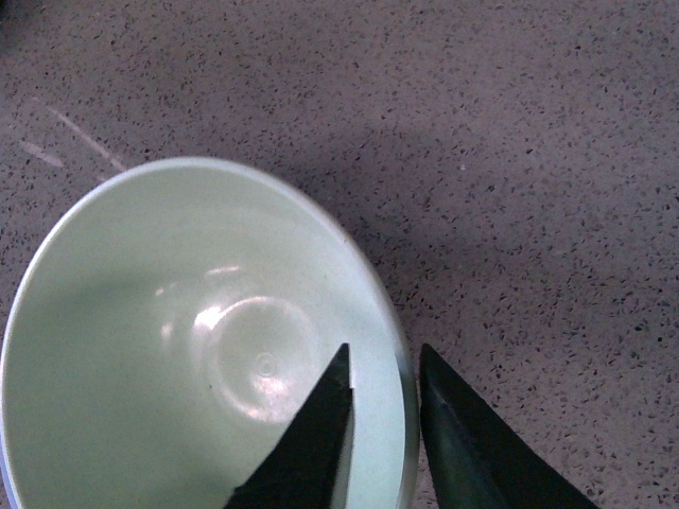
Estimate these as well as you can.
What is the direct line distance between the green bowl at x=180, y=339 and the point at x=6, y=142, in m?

Approx. 0.151 m

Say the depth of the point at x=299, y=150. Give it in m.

Approx. 0.195 m

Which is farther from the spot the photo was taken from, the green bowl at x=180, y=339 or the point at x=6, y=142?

The point at x=6, y=142

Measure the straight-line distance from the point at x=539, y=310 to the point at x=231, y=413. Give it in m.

Approx. 0.130 m

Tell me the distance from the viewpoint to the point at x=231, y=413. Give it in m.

Approx. 0.165 m

